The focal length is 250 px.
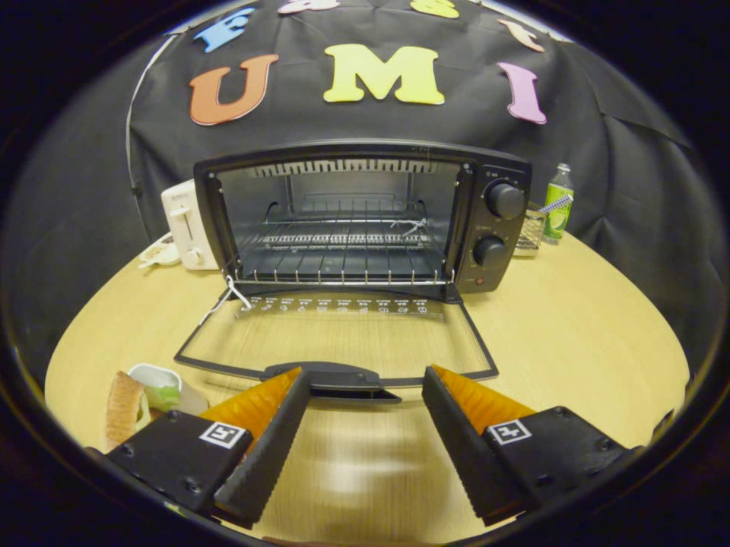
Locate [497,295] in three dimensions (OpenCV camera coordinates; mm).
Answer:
(164, 30, 276)

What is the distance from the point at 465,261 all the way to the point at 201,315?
302 mm

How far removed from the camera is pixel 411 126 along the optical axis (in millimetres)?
552

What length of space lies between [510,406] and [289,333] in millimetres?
198

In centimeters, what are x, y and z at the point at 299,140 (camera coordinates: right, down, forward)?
(-17.5, -40.9, 56.3)

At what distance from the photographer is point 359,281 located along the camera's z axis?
0.257 metres

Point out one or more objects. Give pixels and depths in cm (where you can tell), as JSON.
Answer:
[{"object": "food", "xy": [125, 406]}, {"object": "small white dish", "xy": [160, 375]}, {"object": "toaster oven", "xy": [360, 219]}, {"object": "green bottle", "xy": [557, 220], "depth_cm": 39.4}, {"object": "small clear container", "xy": [529, 232]}, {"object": "glass door", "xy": [338, 341]}]

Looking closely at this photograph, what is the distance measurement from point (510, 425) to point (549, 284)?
0.324 m

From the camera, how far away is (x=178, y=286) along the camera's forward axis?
29.6 centimetres

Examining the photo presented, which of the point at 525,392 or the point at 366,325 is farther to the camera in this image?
the point at 366,325

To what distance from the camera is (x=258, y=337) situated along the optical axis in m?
0.217

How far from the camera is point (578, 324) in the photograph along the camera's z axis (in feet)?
0.710

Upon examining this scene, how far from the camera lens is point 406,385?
15.0 cm

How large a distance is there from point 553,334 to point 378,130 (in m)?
0.644

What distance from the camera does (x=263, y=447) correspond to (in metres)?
0.063

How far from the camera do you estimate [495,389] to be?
0.540 feet

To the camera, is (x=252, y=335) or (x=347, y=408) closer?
(x=347, y=408)

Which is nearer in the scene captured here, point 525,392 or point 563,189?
point 525,392
